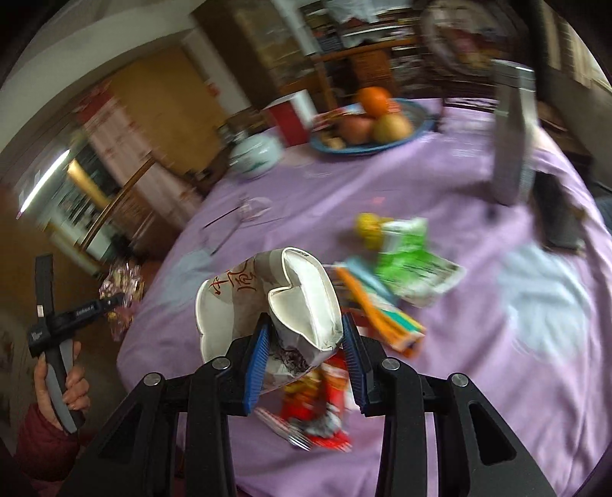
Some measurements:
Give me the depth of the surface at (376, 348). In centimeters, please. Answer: 9.1 centimeters
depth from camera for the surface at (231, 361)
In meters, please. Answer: 0.081 meters
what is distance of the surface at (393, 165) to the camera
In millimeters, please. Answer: 394 millimeters
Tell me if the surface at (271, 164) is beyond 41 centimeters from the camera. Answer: yes
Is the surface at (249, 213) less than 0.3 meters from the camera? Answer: no
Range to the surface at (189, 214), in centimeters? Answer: 188.0 centimeters
